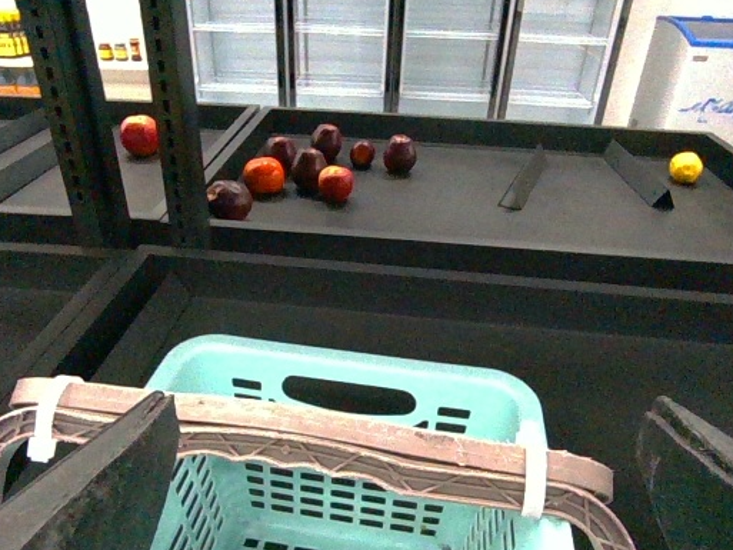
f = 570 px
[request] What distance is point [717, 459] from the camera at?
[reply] 8.2 centimetres
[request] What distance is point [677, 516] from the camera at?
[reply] 8.9 centimetres
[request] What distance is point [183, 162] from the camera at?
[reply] 76.9 centimetres
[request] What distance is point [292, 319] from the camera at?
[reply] 81.2 centimetres
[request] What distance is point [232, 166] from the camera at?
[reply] 123.8 centimetres
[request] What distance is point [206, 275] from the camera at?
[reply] 82.8 centimetres
